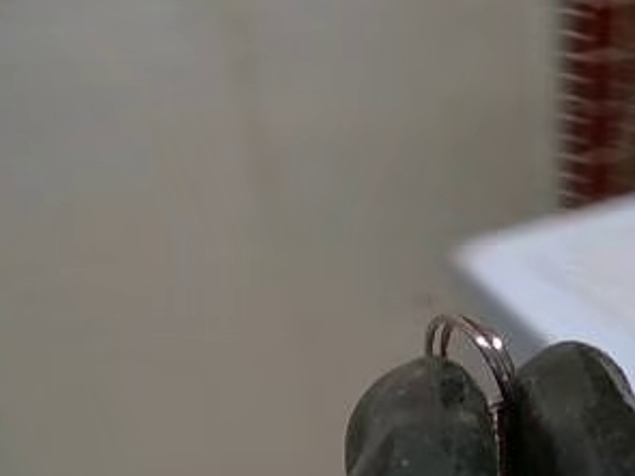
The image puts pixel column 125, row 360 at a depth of 83 cm.
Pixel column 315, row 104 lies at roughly 82 cm from the camera.
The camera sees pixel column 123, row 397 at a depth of 84 cm.
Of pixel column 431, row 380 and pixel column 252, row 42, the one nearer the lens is pixel column 431, row 380.
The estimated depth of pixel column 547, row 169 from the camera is 87 cm.
